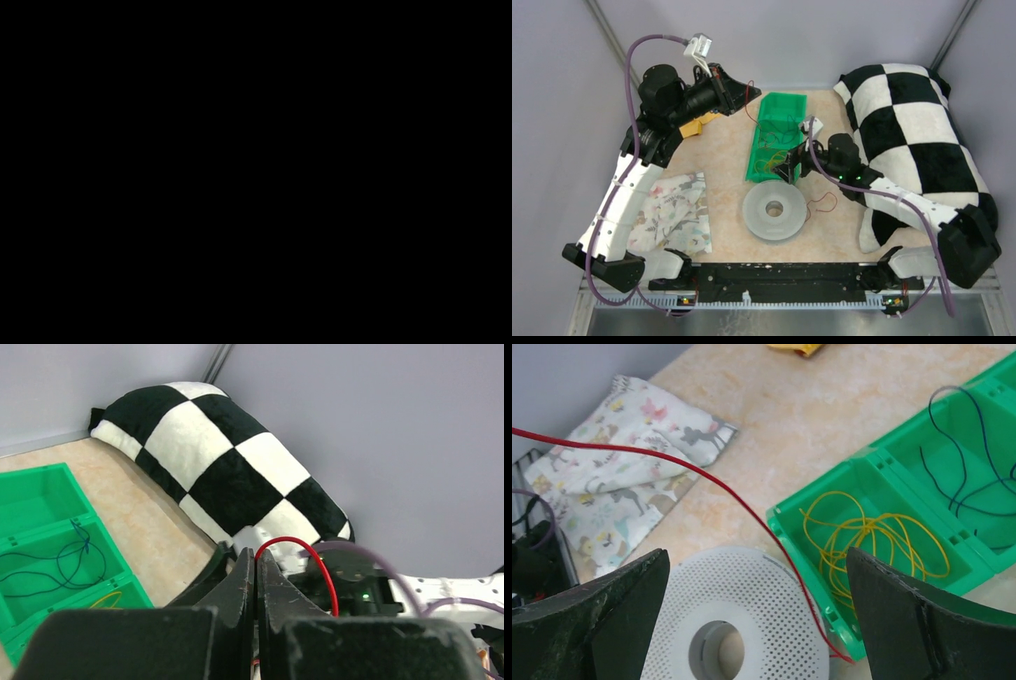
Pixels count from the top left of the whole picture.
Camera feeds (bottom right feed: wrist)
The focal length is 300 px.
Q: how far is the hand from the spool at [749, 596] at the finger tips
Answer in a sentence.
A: The straight-line distance between the gripper tips and the spool at [749, 596] is 14.0 cm.
